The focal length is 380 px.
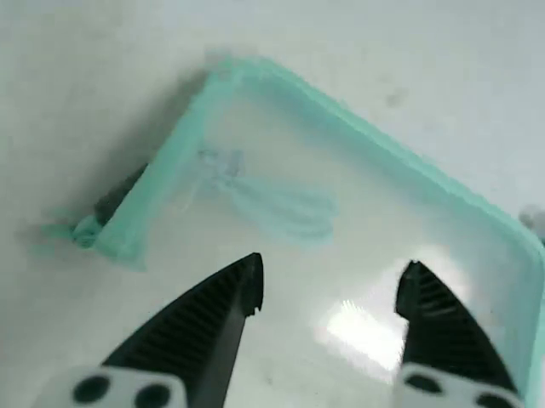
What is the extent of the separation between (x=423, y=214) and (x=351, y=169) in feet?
0.177

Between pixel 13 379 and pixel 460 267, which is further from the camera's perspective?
pixel 460 267

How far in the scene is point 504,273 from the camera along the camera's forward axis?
0.246m

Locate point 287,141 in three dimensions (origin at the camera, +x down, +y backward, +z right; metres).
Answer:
(-0.035, -0.215, 0.003)

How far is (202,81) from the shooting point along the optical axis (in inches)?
8.08

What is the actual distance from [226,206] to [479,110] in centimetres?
18.7

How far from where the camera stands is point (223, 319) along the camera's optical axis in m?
0.100

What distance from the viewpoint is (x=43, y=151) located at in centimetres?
17.6

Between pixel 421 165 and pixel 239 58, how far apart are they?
0.127 m

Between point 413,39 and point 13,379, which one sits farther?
point 413,39

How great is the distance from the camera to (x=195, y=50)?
0.207 metres

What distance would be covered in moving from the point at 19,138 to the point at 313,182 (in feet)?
0.473

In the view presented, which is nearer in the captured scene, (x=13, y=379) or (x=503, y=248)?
(x=13, y=379)

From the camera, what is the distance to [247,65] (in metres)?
0.215

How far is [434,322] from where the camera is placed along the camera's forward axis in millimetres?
97

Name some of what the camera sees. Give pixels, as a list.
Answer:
- teal cord [281, 208]

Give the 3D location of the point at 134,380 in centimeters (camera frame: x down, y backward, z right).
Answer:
(3.4, -7.4, -2.8)

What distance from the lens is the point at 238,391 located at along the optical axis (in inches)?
7.30
